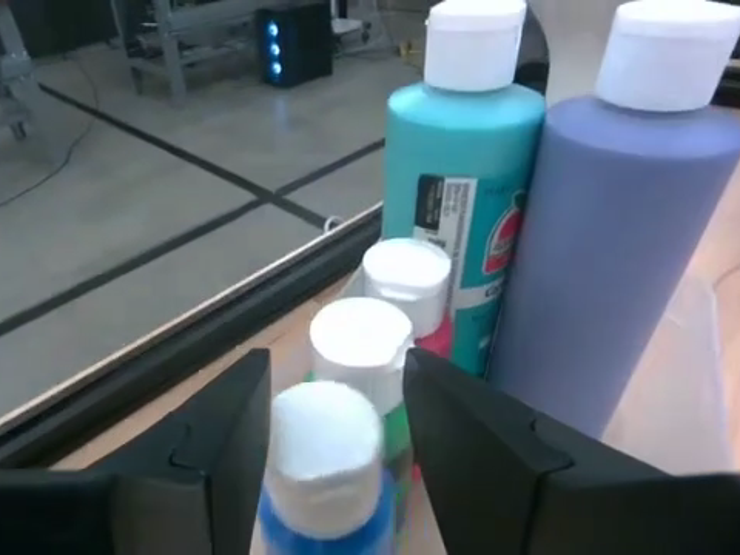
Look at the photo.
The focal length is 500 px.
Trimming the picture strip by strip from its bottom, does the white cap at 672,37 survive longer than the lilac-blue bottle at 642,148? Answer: Yes
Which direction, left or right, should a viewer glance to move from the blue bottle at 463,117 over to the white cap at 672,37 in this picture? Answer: Right
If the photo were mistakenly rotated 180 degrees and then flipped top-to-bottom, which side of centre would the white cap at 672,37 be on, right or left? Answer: Left
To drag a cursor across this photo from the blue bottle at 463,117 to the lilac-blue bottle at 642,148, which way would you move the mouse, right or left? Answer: Right
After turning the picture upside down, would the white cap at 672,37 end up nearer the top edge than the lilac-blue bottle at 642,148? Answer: No
